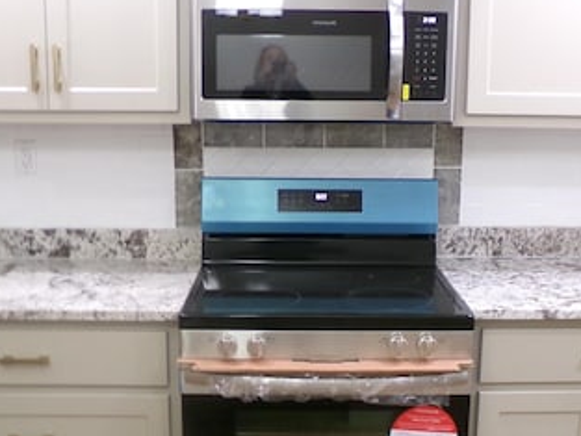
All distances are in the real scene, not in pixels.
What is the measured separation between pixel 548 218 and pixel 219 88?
1.18 m

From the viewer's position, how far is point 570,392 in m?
1.87

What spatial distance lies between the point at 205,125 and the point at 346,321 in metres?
0.87

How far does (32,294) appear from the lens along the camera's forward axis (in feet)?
6.49

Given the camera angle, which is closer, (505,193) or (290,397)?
(290,397)

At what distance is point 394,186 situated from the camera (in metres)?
2.25

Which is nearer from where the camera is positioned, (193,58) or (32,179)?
(193,58)

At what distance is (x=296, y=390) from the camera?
175 centimetres

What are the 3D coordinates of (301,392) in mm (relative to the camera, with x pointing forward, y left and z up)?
(1757, -29, -423)

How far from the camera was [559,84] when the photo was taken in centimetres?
202

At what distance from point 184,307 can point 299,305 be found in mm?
289

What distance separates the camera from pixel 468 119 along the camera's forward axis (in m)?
2.05

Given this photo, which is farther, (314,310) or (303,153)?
(303,153)

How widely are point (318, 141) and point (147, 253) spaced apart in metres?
0.66

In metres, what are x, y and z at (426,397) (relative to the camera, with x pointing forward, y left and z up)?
(1.78, -0.34, -0.44)

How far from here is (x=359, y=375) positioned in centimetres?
176

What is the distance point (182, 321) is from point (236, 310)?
0.13 meters

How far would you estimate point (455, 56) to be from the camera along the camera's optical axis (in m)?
2.01

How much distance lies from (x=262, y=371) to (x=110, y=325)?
420 mm

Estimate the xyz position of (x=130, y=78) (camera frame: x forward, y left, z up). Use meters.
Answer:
(2.03, 0.44, 0.39)

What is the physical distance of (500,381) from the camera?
1.87 m
